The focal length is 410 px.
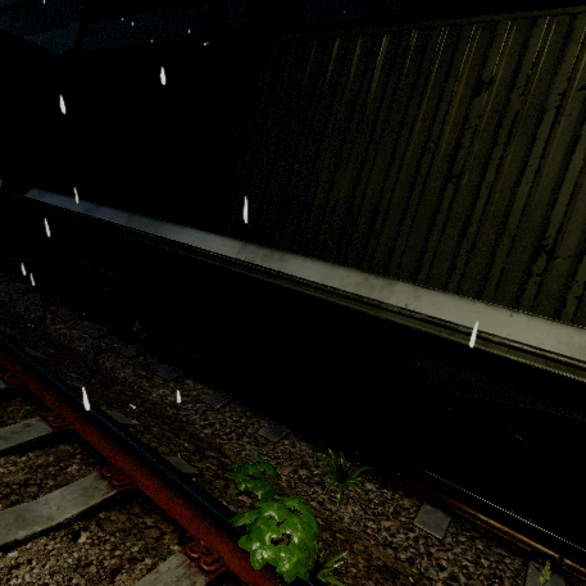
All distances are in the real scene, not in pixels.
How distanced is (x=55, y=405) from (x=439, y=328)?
313 cm

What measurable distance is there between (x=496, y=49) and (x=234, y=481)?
13.7 ft

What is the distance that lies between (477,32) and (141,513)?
4642 mm

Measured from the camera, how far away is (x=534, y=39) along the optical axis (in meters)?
3.58

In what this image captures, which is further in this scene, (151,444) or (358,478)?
(358,478)

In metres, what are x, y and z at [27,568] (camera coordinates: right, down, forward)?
(-1.21, 1.26, 1.74)

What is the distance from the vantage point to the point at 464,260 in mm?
3672

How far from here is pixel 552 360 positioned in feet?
10.2

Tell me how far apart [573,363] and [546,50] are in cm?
251

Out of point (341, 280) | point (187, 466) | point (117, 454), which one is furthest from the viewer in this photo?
point (341, 280)

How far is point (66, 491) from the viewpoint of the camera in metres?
2.20

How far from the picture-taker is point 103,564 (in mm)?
1902

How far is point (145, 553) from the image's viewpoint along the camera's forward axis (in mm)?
2054

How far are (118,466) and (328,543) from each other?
147 cm

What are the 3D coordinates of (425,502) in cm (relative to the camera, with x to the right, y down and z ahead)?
(107, 173, 338)

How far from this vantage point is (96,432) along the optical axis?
2730mm

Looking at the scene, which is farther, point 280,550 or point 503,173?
point 503,173

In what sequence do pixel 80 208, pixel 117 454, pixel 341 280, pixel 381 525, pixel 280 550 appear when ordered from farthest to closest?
pixel 80 208
pixel 341 280
pixel 381 525
pixel 117 454
pixel 280 550

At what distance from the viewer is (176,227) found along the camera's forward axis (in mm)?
5461

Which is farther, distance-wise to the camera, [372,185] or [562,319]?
[372,185]

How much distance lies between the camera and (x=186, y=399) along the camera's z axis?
14.2ft

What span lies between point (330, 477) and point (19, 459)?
2374 millimetres

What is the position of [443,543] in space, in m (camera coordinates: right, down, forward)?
(1.10, 1.86, 3.04)
